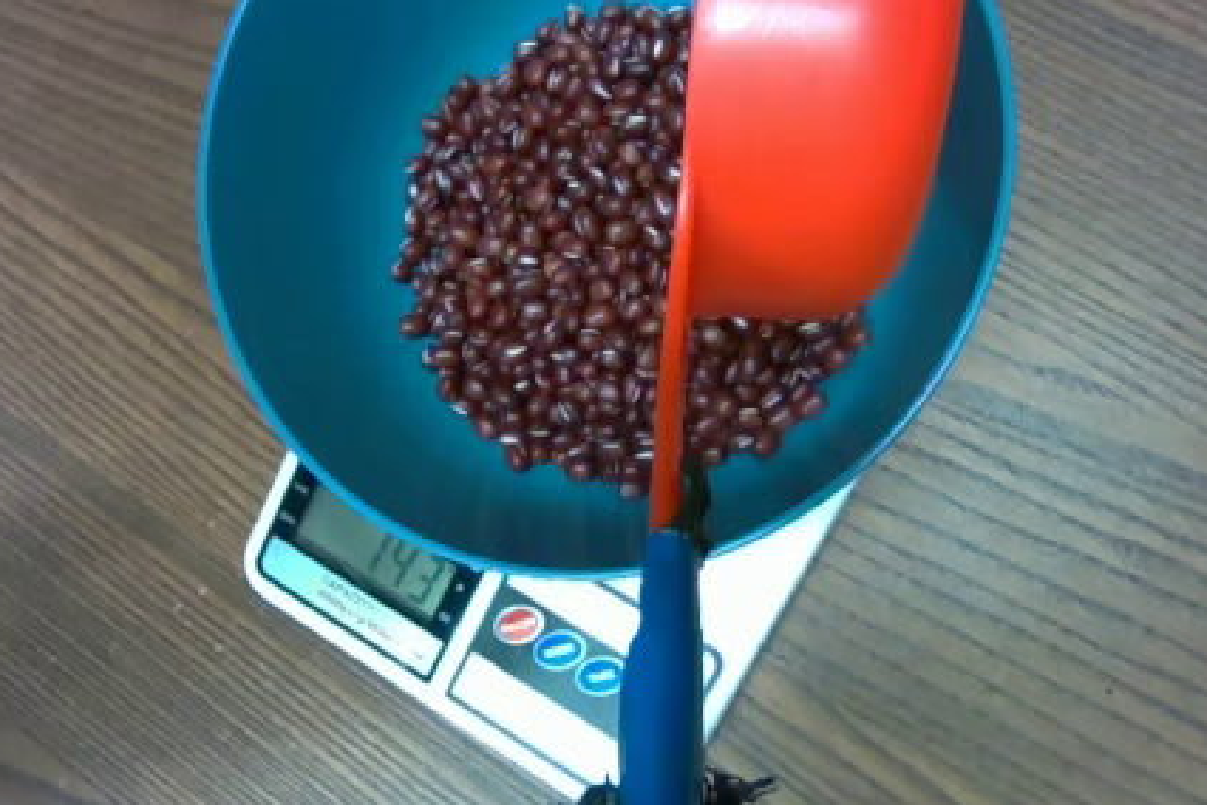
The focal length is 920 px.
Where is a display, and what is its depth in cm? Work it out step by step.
Location: (420, 576)
Endpoints: (303, 513), (443, 594)
Apparent span = √((443 - 303)² + (594 - 513)²) = 162 px
True span ≈ 5.1 cm
Depth = focal length · true span / apparent span = 920 · 5.1 / 162 = 29.0 cm
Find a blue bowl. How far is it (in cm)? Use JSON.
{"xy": [338, 66], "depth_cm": 21.7}
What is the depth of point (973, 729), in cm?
26.3
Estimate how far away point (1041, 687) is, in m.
0.260
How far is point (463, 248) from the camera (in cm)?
23.4
